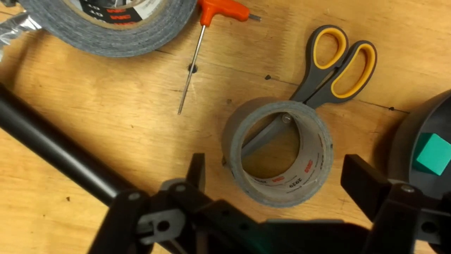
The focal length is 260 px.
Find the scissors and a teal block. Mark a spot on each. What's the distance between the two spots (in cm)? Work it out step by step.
Scissors: pixel (312, 94), depth ≈ 27.0 cm
Teal block: pixel (432, 148), depth ≈ 26.8 cm
Gap across the image ≈ 13.6 cm
Depth gap = 27.0 - 26.8 = 0.2 cm
Total distance = sqrt(gap across the image^2 + depth gap^2) = sqrt(13.6^2 + 0.2^2) = 13.6 cm
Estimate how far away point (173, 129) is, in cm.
26.3
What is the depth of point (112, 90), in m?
0.253
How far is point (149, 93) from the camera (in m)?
0.258
